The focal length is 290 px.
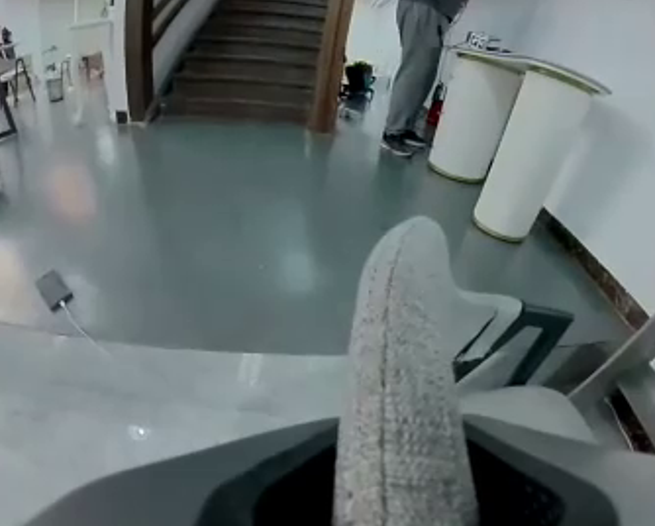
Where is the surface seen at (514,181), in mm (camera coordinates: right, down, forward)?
(748, -344, 1024)

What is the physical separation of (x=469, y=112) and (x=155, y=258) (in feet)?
5.347

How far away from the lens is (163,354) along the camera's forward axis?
2.213 feet

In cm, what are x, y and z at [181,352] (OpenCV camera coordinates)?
(-34.3, 20.1, 66.6)

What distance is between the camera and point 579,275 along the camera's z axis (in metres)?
0.993

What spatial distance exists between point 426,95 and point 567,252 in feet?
4.519

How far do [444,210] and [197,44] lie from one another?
9.082 ft

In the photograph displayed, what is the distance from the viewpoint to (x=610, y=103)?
2.778 ft

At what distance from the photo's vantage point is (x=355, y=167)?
5.279 ft

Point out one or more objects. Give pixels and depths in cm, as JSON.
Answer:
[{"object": "person", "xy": [430, 22], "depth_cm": 142.0}]

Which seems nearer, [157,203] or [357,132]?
[157,203]

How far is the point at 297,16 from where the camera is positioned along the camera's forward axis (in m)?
2.613

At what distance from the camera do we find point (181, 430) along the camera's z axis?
2.492 feet

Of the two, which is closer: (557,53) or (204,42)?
(557,53)

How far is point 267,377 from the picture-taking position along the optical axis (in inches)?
28.31

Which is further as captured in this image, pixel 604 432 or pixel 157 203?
pixel 157 203

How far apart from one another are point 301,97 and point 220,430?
2345 millimetres

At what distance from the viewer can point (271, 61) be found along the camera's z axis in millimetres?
2355
